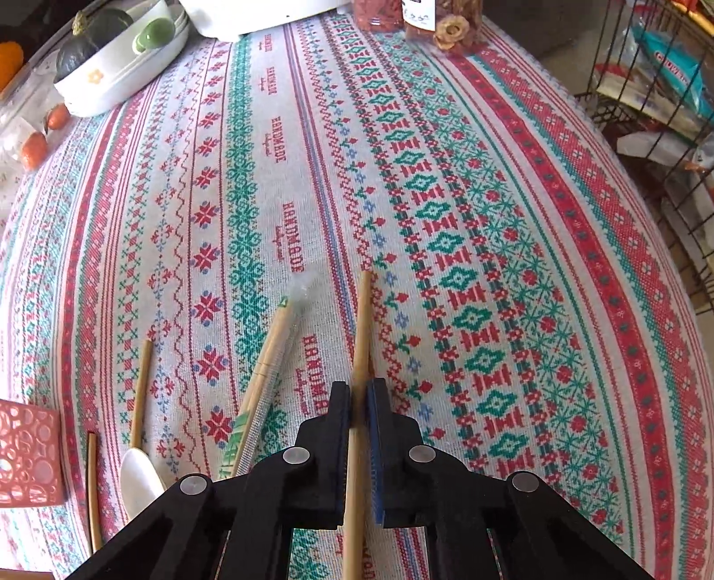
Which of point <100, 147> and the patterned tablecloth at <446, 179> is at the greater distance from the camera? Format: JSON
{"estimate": "point <100, 147>"}
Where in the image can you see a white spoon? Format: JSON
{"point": [139, 480]}
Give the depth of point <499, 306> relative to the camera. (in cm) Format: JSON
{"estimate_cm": 12.9}
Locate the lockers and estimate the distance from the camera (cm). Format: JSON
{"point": null, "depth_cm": null}
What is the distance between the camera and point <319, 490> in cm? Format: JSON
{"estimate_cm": 6.7}
